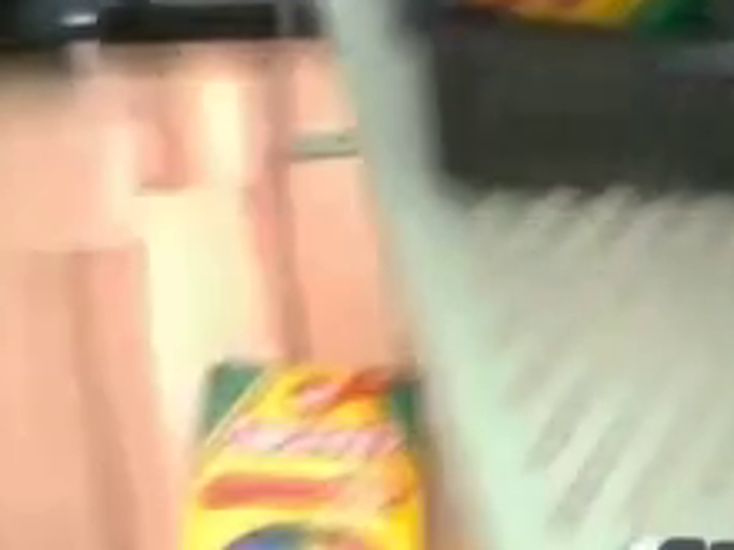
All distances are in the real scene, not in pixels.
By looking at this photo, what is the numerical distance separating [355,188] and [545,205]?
0.768 feet

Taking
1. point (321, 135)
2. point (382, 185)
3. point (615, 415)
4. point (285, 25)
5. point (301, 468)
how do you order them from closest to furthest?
1. point (615, 415)
2. point (382, 185)
3. point (301, 468)
4. point (321, 135)
5. point (285, 25)

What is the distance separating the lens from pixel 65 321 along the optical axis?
17.34 inches

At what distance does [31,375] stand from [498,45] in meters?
0.26

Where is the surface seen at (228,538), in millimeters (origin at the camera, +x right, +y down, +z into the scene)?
(-41, 82, 347)

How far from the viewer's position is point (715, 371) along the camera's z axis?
9.19 inches

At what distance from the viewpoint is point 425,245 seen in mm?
259

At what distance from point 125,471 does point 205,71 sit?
0.732 ft

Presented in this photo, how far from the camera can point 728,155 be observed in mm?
258

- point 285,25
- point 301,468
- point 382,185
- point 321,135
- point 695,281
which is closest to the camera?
point 695,281

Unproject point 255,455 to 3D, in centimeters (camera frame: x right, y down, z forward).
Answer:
(-3.5, 5.9, 36.7)

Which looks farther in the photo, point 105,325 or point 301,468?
point 105,325

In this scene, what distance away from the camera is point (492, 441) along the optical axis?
22.1 centimetres

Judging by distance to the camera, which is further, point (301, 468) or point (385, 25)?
point (301, 468)

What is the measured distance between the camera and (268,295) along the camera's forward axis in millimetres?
452

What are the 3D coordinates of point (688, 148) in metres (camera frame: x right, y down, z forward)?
(0.077, -0.031, 0.255)

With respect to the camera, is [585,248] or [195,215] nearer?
[585,248]

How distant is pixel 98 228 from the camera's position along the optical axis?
47.6cm

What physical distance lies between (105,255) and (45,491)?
110 mm

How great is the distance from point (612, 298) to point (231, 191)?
0.27 metres

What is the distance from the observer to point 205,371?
0.42 metres

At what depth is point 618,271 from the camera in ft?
0.83
